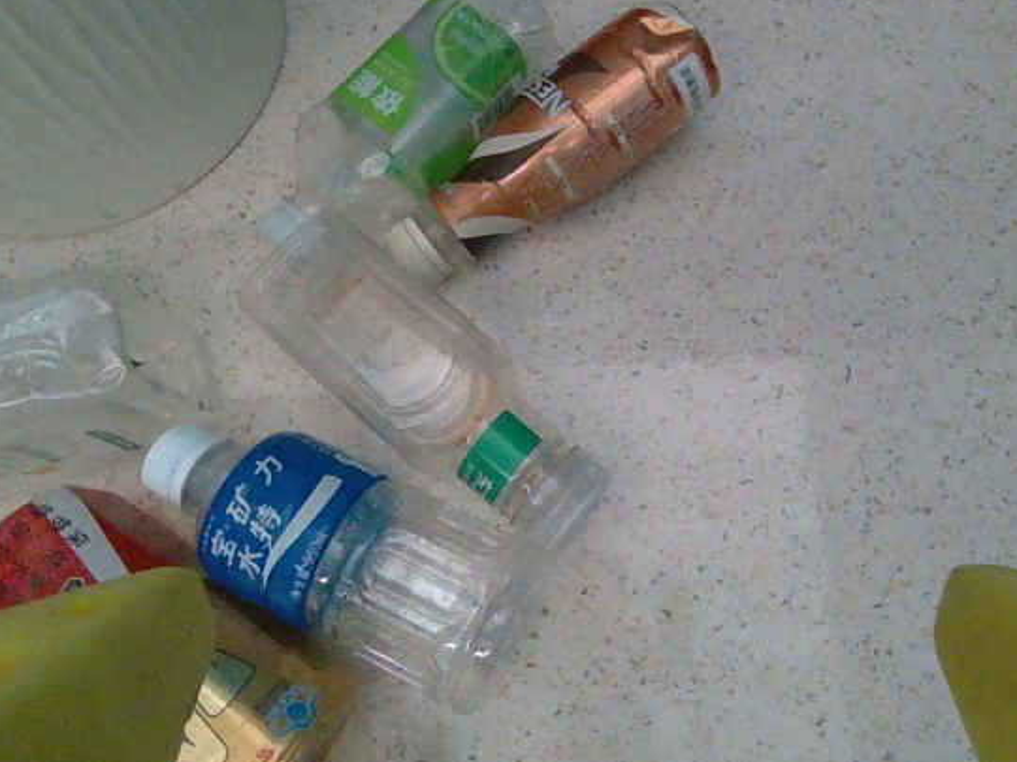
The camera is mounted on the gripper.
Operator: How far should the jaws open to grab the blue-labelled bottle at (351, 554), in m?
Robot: about 0.058 metres
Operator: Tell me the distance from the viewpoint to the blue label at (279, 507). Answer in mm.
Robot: about 259 millimetres
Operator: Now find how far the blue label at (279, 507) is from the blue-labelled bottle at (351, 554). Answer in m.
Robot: about 0.030 metres
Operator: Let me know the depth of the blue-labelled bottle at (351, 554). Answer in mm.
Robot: about 257 millimetres
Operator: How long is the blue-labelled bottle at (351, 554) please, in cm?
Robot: about 15.7 centimetres
